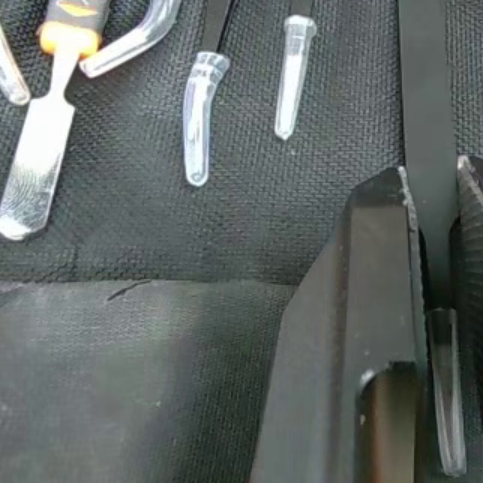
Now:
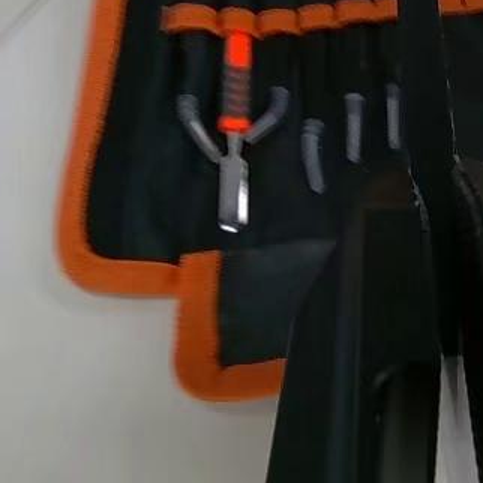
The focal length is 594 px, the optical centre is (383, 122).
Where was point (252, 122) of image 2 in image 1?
[105, 41]
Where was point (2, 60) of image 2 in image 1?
out of view
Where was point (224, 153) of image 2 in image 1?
[39, 90]
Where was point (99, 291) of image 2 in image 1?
out of view
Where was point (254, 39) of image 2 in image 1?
out of view
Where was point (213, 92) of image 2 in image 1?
out of view
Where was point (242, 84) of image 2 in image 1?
out of view
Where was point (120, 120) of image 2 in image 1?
out of view
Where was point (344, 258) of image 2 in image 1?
on the gripper
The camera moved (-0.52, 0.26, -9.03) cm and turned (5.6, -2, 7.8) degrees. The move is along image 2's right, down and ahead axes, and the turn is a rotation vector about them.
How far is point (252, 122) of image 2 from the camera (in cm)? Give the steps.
In image 1: (105, 41)
Lens distortion: small
Corrected for the turn = (105, 41) rotated by (-5.6, 2, -7.8) degrees = (127, 136)
Parallax in x = 127 - 252 = -125 px
Pixels from centre = 127 - 383 = -256 px
Depth = (focal length · move right - pixels from centre · move ahead) / parallax = (594 · (-0.52) - (-256) · (-9.03)) / (-125) = (-308.88 - 2311.68) / (-125) = -2620.56 / (-125) = 21.0 cm
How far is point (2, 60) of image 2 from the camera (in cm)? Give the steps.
In image 1: out of view, so can't triangulate
Depth ≈ 23.8 cm
